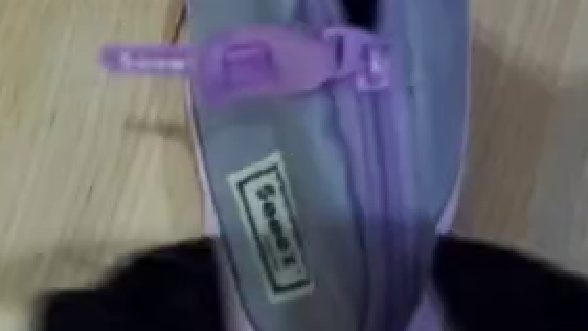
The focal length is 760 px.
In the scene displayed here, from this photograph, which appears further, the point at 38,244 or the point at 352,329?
the point at 38,244

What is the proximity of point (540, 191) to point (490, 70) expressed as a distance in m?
0.05

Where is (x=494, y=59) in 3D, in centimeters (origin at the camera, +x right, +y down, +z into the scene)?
(7.0, -3.7, 29.3)

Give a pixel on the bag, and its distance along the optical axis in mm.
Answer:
[314,177], 205 mm

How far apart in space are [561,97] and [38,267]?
0.20 meters

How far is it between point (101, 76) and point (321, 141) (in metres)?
0.11

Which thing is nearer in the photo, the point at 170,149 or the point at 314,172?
the point at 314,172

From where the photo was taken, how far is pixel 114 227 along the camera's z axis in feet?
0.87

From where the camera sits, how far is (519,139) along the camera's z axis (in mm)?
287

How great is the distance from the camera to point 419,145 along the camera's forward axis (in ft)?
0.68

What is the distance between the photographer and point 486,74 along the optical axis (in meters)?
0.29

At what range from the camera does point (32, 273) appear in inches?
10.15

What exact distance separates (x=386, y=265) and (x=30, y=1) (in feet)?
0.56

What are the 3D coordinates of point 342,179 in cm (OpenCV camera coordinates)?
(1.2, 0.4, 20.4)

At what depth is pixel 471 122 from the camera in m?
0.29

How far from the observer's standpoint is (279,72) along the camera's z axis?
0.660 feet

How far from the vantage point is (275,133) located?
0.686 feet
